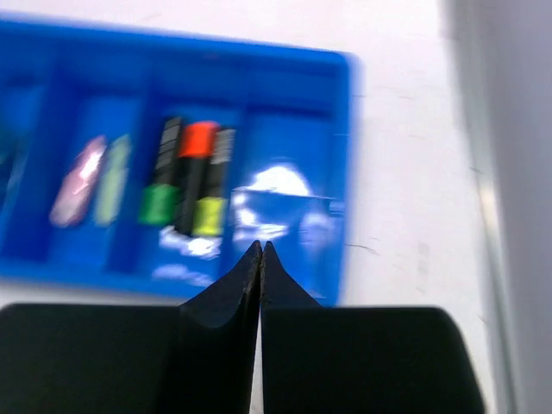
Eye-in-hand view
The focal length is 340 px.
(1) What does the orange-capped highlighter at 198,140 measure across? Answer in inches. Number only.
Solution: 0.9
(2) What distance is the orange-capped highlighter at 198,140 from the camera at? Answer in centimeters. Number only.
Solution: 31.3
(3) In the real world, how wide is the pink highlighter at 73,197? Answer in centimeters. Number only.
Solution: 2.6
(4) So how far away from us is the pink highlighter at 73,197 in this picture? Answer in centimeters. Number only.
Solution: 30.2
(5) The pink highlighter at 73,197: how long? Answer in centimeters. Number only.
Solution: 8.8
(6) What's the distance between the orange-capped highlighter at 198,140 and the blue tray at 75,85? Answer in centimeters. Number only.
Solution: 13.2
